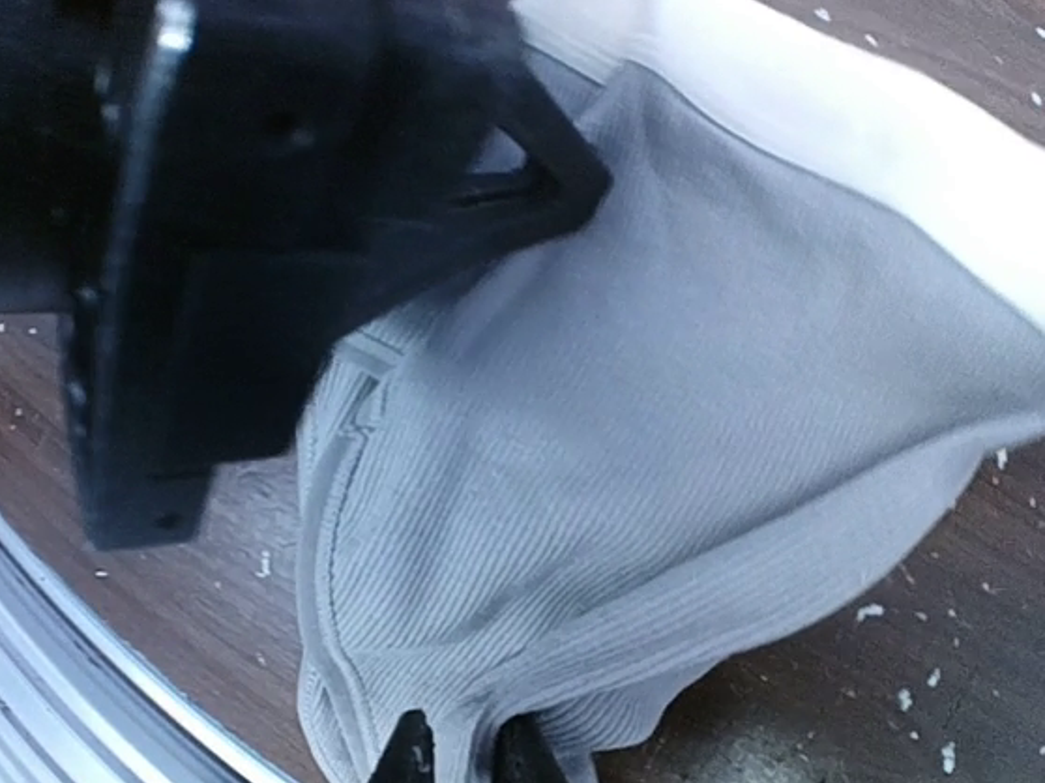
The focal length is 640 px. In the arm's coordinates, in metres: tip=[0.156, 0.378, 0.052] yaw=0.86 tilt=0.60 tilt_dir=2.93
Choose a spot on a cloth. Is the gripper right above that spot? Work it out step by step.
Cloth: at (626, 456)
Going straight down, the gripper lands at: (507, 683)
Offset right in the picture ≈ 0.023 m
Offset up in the picture ≈ 0.045 m
Picture right, in the arm's axes = (cos(yaw), sin(yaw)) = (cos(0.86), sin(0.86)) = (0.652, 0.758)
Picture up, in the arm's axes = (-sin(yaw), cos(yaw)) = (-0.758, 0.652)
Move = offset right * picture right + offset up * picture up = 0.023 * (0.652, 0.758) + 0.045 * (-0.758, 0.652) = (-0.019, 0.047) m
Goal = tip + move = (0.156, 0.378) + (-0.019, 0.047) = (0.137, 0.425) m
Distance to move = sqrt((-0.019)^2 + 0.047^2) = 0.051 m
Lined up (within 0.02 m)? 0.051 >= 0.02, so no
